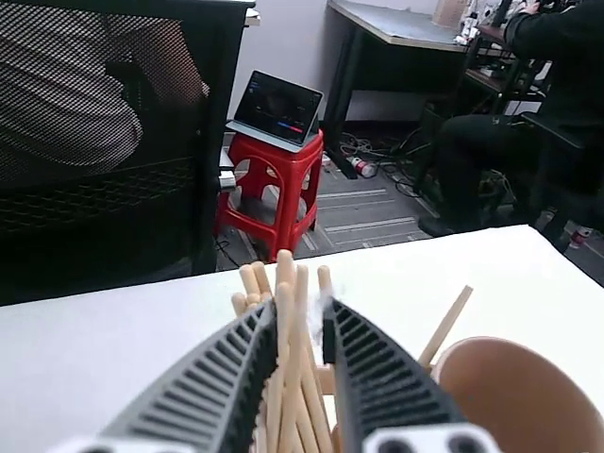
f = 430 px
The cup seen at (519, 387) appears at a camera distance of 8.1 in.
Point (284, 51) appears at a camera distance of 78.4 in.
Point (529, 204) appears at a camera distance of 62.9 in.
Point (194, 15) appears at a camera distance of 21.8 in.
